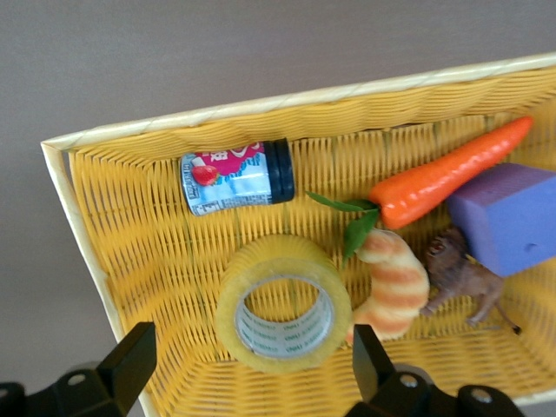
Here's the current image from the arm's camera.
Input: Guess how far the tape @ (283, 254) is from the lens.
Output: The tape @ (283, 254) sits about 26.6 cm away.
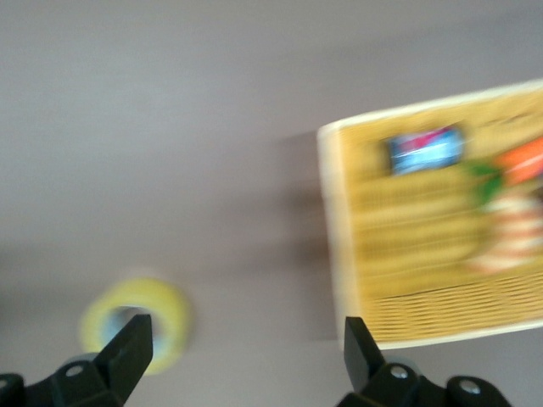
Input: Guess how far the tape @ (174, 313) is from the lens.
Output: The tape @ (174, 313) sits about 41.7 cm away.
